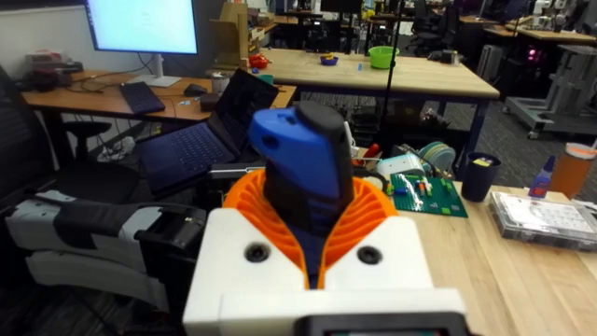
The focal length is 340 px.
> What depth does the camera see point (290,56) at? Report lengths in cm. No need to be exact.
around 274cm
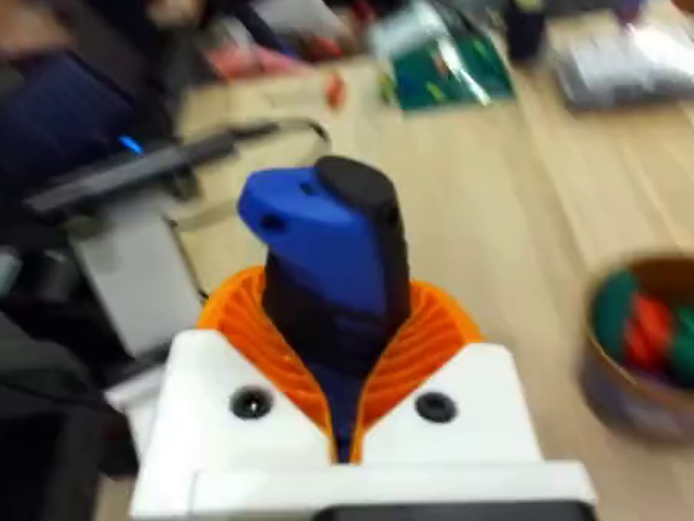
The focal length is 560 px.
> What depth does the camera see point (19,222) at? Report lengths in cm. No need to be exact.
around 166cm
